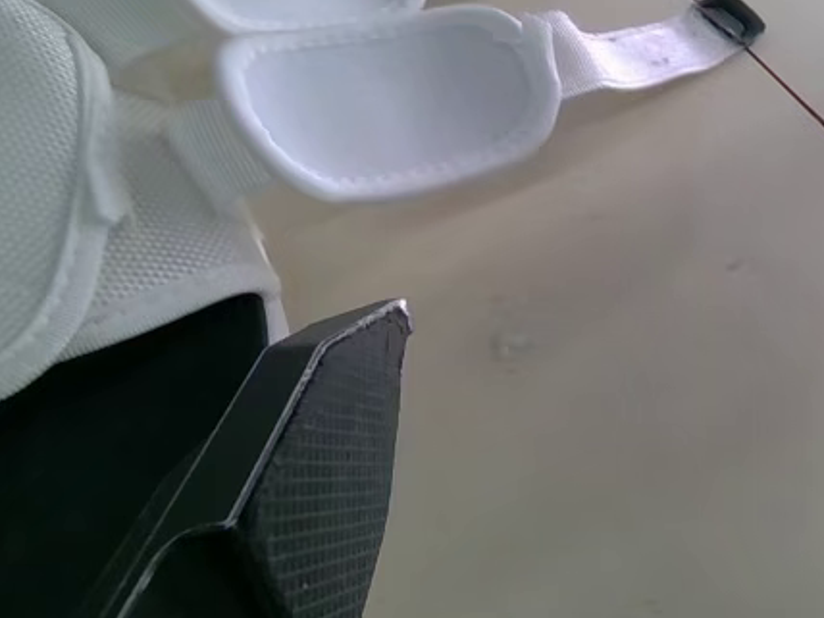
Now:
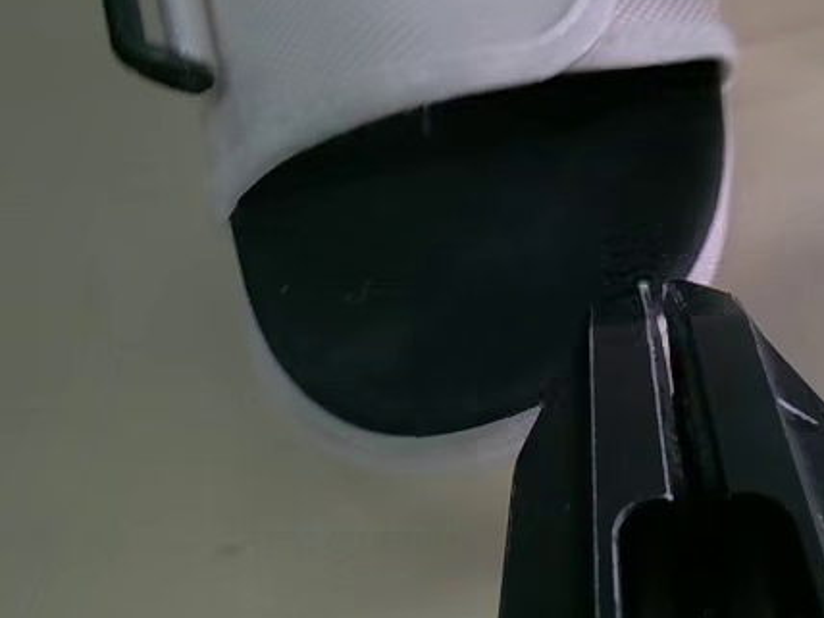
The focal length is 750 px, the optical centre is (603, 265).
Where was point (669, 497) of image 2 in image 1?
on the gripper
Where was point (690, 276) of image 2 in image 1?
hidden
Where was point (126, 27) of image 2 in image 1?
out of view
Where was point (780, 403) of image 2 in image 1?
on the gripper
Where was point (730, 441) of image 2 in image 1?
on the gripper
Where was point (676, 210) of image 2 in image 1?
hidden
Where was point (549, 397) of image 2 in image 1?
on the gripper
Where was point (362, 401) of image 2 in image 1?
out of view
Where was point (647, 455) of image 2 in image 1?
on the gripper
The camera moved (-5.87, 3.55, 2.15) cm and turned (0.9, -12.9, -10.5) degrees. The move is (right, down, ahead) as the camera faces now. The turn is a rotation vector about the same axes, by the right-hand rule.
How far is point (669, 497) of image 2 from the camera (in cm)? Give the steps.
Match in image 1: it moves with the camera, so can't triangulate
Estimated depth ~ 6.0 cm
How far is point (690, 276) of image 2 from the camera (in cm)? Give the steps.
Match in image 1: hidden, so can't triangulate
Estimated depth ~ 11.9 cm
